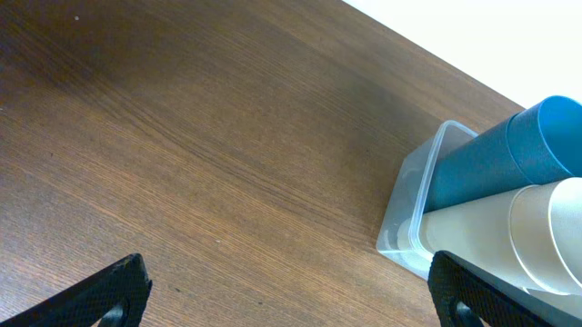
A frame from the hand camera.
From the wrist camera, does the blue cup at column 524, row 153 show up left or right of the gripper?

right

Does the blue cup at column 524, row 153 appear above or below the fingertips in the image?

above

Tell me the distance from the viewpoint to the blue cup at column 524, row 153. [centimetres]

roughly 27 cm

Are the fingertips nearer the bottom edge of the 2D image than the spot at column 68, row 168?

yes

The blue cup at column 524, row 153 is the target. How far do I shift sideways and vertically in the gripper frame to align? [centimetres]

21 cm to the right, 4 cm down

